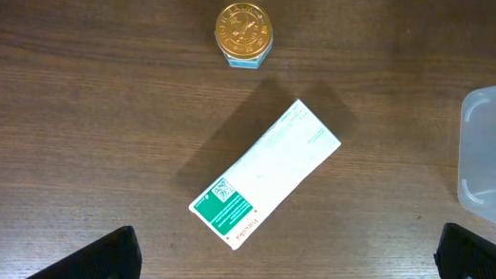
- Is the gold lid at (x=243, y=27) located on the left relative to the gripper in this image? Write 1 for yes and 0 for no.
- 1
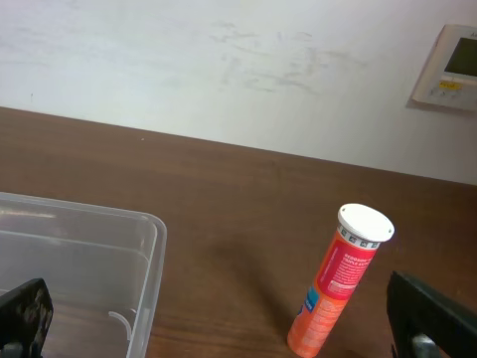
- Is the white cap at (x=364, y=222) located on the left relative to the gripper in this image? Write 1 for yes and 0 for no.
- 0
